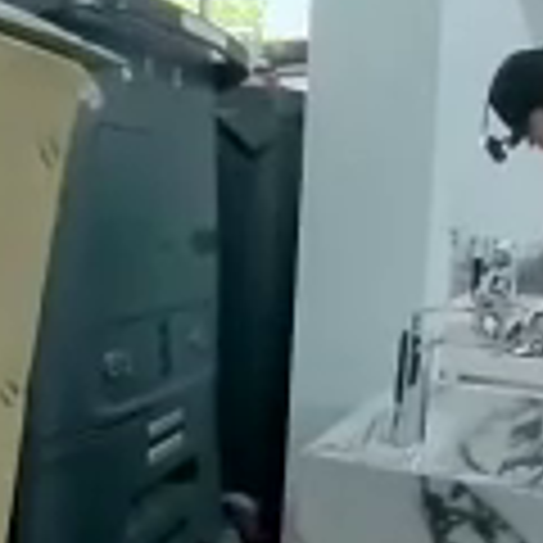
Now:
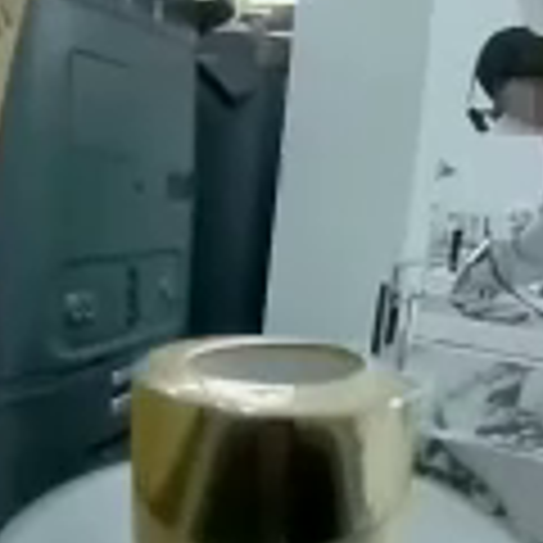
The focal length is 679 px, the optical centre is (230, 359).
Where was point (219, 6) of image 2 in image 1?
[234, 67]
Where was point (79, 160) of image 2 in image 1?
[109, 227]
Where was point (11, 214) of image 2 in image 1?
[49, 283]
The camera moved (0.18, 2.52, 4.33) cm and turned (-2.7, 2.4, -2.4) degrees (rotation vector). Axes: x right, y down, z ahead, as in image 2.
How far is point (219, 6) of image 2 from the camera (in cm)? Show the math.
Match in image 1: (234, 67)
Lens distortion: too large to triangulate
Depth ≈ 98.7 cm
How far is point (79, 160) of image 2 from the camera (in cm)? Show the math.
Match in image 1: (109, 227)
Lens distortion: too large to triangulate
Depth ≈ 81.1 cm
